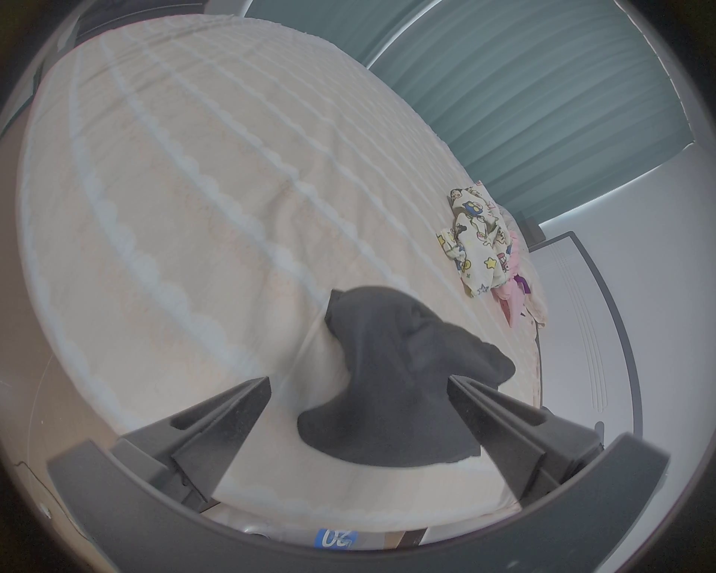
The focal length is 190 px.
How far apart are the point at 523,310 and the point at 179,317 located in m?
1.046

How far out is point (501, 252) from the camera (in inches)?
14.75

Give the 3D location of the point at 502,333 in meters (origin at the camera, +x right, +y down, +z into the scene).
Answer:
(0.367, 0.118, 0.413)

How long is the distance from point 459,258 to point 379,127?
345mm

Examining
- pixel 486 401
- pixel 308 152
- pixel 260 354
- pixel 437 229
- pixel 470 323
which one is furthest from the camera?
pixel 437 229

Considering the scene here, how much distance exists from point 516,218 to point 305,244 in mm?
1885

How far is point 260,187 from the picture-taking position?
149mm

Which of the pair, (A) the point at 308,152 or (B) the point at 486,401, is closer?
(B) the point at 486,401

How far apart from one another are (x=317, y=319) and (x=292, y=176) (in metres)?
0.145

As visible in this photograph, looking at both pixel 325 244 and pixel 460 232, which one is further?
pixel 460 232

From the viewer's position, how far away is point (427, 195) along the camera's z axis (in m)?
0.364

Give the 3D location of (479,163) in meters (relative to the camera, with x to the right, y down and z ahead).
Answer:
(0.903, -0.921, 1.141)

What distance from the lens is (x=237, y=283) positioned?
0.117 metres

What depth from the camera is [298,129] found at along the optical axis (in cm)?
20.2

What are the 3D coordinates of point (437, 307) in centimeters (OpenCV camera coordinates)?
(10.8, 2.8, 25.1)

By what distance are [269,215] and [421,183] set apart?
346 mm

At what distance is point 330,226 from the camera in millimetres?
183

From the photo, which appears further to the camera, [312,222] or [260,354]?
[312,222]

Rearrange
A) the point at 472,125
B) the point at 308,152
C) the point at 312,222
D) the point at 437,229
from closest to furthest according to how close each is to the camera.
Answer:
1. the point at 312,222
2. the point at 308,152
3. the point at 437,229
4. the point at 472,125

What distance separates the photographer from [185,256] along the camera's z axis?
0.099m

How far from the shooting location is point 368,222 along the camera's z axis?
0.218 meters

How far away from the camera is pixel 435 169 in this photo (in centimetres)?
49.2

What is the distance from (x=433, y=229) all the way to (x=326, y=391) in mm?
304
